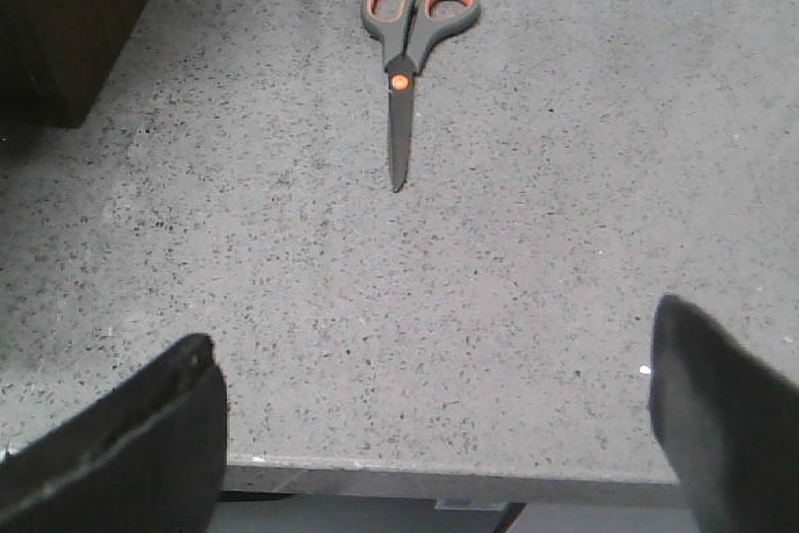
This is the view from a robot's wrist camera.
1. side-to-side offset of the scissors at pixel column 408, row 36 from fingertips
Left 19 millimetres
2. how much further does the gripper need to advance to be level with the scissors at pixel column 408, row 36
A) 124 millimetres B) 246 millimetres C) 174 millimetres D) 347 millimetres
D) 347 millimetres
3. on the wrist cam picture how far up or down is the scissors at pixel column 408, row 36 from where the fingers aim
Up 14 millimetres
